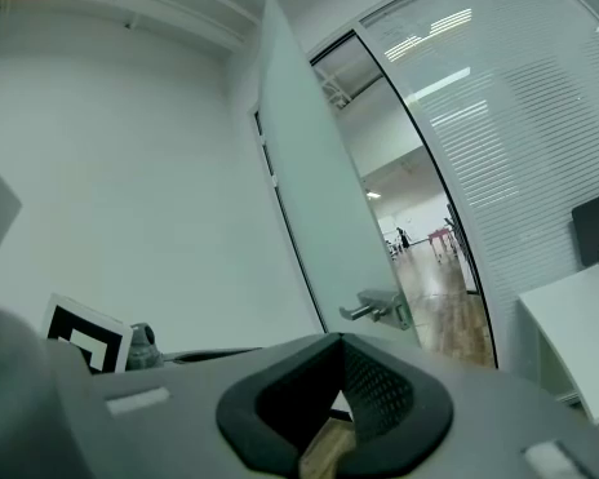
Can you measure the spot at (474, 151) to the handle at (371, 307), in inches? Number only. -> 27.0
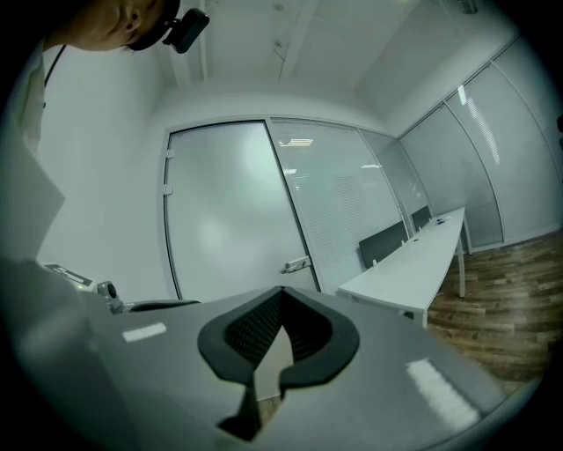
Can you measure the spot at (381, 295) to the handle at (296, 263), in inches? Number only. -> 19.9
